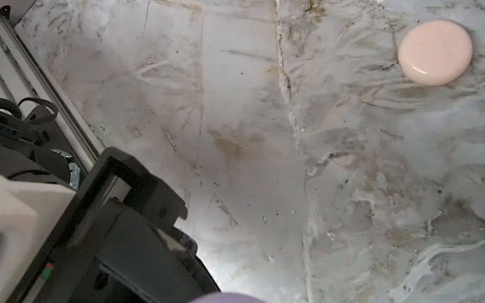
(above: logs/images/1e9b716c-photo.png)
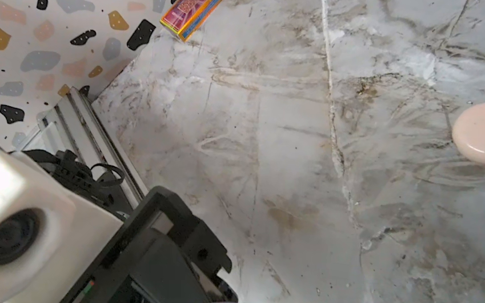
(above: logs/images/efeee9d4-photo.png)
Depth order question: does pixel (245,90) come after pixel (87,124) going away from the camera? Nope.
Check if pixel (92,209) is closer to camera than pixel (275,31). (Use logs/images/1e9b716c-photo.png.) Yep.
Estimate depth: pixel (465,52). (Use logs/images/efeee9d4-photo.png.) Approx. 38.6 centimetres.
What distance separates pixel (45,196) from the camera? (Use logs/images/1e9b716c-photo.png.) Approx. 13.3 centimetres.
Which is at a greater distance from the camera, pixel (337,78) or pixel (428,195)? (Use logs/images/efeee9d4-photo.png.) Pixel (337,78).
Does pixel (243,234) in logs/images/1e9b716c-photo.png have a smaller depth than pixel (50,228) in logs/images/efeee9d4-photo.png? Nope.
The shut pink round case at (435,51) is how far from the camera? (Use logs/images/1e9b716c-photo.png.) Approx. 31.6 centimetres.
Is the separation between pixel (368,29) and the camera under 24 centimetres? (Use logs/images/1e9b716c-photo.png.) Nope.
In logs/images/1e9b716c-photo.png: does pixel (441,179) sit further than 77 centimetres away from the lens Nope.
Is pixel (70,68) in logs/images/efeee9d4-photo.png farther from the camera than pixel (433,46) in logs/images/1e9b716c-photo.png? Yep.
